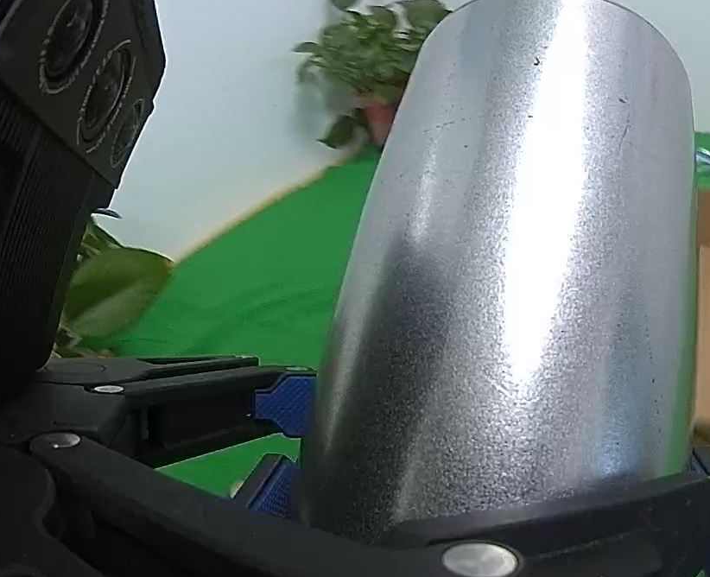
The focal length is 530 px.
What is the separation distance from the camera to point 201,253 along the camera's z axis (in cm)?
100.9

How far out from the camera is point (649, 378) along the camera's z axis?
0.286 feet

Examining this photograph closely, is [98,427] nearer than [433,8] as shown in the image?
Yes

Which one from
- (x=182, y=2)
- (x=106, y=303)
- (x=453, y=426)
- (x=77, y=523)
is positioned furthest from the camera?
(x=182, y=2)

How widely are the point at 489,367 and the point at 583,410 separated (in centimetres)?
1.8

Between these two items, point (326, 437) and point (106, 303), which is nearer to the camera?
point (326, 437)

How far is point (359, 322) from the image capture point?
4.24 inches

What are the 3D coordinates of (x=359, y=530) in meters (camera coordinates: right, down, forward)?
(-0.001, 0.042, 0.087)

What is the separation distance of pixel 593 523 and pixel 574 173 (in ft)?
0.227

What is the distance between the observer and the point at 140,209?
3.061ft

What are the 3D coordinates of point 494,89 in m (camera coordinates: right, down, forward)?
(0.031, -0.047, 0.116)

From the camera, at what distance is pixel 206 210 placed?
103.1 centimetres

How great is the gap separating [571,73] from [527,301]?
0.060 m

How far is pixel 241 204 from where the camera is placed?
1.086 metres

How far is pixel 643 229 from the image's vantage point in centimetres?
9.7

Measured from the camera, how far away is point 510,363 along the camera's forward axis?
0.088 meters

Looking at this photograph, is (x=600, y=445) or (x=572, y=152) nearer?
(x=600, y=445)

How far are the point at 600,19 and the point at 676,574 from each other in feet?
0.438

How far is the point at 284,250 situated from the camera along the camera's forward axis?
0.898 m

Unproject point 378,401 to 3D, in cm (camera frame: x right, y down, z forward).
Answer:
(0.4, 2.0, 9.5)

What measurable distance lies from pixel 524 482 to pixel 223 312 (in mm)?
727

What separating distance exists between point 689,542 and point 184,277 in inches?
36.94

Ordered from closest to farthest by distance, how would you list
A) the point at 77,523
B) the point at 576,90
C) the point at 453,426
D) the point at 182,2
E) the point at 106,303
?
the point at 77,523
the point at 453,426
the point at 576,90
the point at 106,303
the point at 182,2
